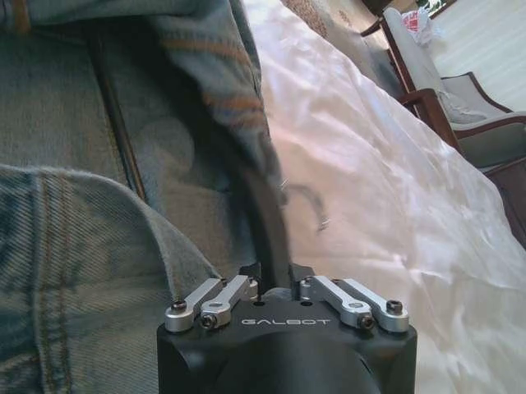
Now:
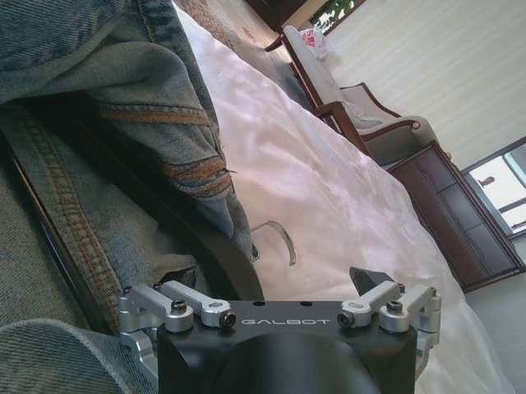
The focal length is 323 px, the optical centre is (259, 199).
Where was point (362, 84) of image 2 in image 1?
[470, 73]
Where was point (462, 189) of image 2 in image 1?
out of view
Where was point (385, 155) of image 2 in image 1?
[486, 156]
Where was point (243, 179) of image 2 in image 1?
[288, 140]
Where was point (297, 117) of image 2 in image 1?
[367, 94]
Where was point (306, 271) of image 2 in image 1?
[338, 237]
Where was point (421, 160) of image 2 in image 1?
out of view
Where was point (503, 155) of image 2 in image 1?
out of view
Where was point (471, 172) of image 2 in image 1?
out of view
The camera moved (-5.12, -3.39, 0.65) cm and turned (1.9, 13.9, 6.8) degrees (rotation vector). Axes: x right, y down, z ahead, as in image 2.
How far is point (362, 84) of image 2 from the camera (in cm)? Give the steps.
Same point in image 1: (470, 73)
Lens distortion: small
With the camera's turn undone = (470, 73) rotated by (-1.9, -13.9, -6.8) degrees = (357, 81)
Shift in x = 357 - 362 = -5 px, too small to triangulate
Depth by eye ≈ 363.0 cm
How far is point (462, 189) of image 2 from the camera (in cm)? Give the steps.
Same point in image 1: out of view, so can't triangulate
Depth by eye ≈ 251.9 cm
